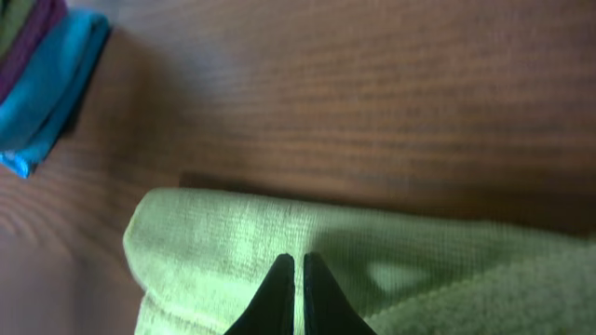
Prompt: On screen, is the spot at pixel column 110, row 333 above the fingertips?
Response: no

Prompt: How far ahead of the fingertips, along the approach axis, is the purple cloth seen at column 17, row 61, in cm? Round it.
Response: 18 centimeters

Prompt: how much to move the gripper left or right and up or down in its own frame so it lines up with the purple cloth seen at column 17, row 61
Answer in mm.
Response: 227 millimeters left, 47 millimeters up

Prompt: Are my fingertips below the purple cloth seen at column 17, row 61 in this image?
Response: yes

